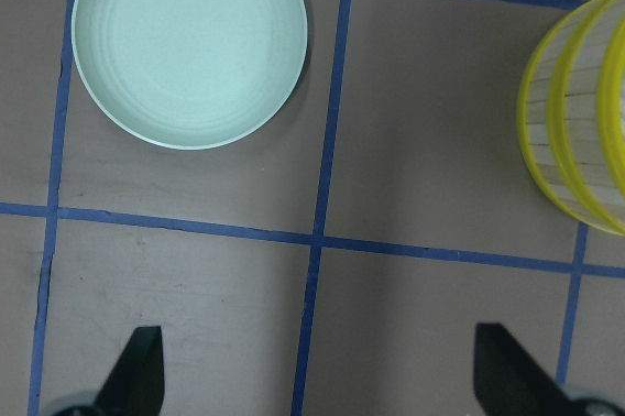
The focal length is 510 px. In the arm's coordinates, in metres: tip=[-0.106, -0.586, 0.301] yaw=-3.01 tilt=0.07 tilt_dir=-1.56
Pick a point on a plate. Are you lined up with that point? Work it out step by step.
Plate: pixel (190, 17)
Going straight down, the gripper lands at: (287, 206)
Gap right in the image ≈ -0.084 m
Gap up in the image ≈ 0.171 m
Image right, in the arm's axes = (cos(yaw), sin(yaw)) = (cos(-3.01), sin(-3.01)) = (-0.991, -0.131)
Image up, in the arm's axes = (-sin(yaw), cos(yaw)) = (0.131, -0.991)
Move = gap right × image right + gap up × image up = -0.084 × (-0.991, -0.131) + 0.171 × (0.131, -0.991) = (0.106, -0.158) m
Target = tip + move = (-0.106, -0.586) + (0.106, -0.158) = (0.000, -0.744) m
Length of the move = √(0.106² + (-0.158)²) = 0.190 m
Lined up (within 0.02 m)? 0.190 ≥ 0.02, so no
